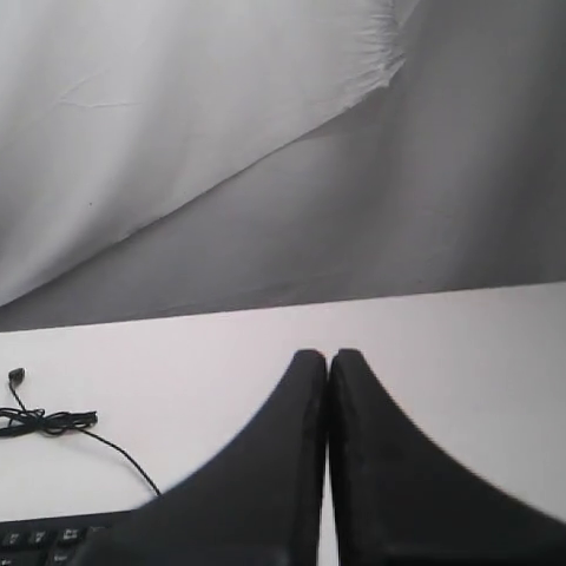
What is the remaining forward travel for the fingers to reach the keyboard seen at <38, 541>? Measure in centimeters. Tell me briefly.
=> Around 21.7 centimetres to go.
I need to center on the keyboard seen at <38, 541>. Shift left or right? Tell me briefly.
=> Left.
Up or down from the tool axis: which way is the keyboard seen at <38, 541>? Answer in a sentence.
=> Move the gripper down.
